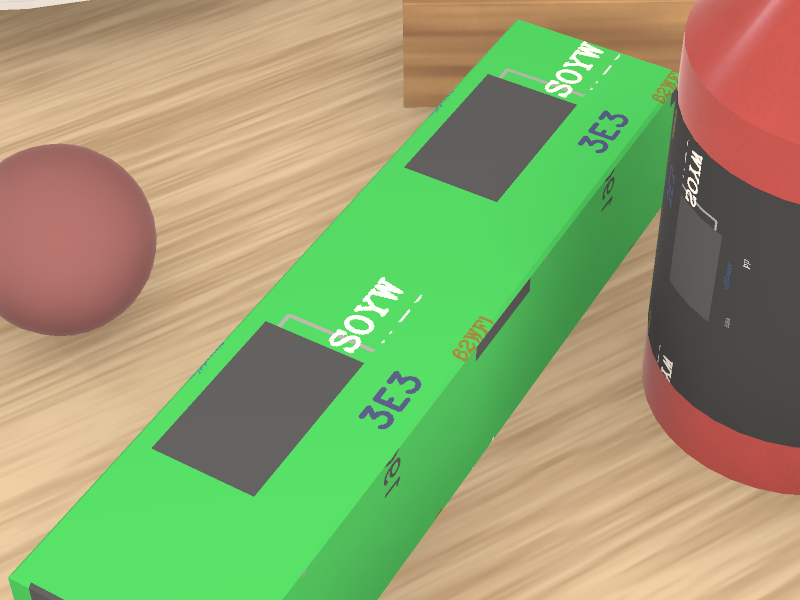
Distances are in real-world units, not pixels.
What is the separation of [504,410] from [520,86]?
0.078 meters

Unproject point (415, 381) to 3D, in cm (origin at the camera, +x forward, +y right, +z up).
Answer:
(33.9, 0.3, -1.6)

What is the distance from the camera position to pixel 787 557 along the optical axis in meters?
0.355

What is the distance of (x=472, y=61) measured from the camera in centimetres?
44.9

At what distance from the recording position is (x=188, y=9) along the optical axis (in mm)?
492

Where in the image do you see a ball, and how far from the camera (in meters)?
[71,239], 0.373 meters

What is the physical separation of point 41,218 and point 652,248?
0.145 metres

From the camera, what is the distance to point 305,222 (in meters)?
0.429

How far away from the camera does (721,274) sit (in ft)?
1.104

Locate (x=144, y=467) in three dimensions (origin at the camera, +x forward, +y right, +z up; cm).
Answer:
(32.4, -4.7, -3.1)

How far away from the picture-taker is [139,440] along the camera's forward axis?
0.329 meters

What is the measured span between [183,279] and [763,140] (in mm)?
157

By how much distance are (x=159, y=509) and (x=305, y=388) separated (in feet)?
0.127

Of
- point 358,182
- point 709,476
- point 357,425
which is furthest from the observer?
point 358,182

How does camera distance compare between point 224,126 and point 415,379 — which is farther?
point 224,126

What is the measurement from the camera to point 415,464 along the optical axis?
339 mm

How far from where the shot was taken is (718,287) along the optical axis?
1.112 ft

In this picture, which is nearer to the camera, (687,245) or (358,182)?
(687,245)
